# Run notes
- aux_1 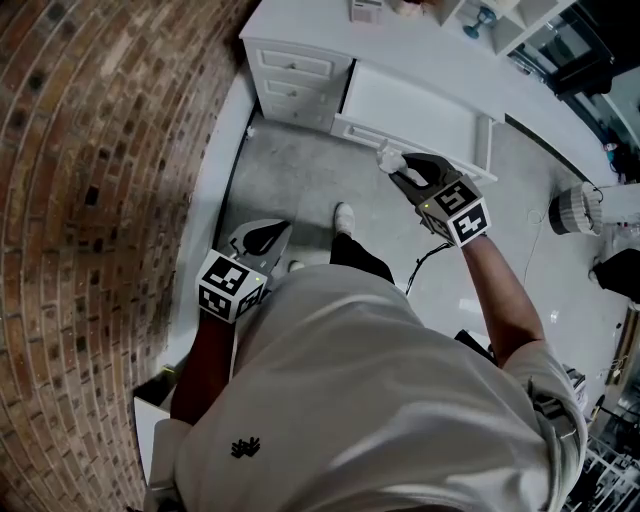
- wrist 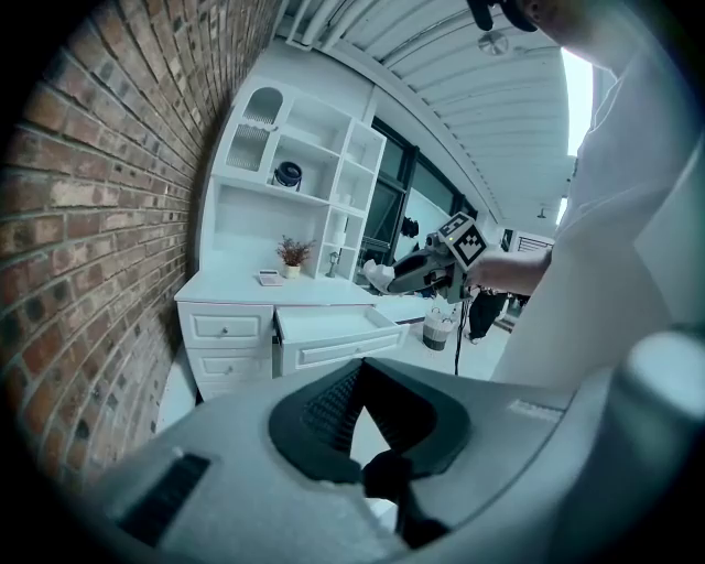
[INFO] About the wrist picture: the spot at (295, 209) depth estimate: 1.1 m
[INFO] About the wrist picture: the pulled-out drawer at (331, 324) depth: 0.8 m
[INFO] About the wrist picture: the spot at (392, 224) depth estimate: 2.2 m
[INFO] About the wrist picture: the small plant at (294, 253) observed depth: 1.0 m
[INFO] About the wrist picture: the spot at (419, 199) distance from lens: 2.3 m
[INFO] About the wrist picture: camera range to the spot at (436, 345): 2.0 m
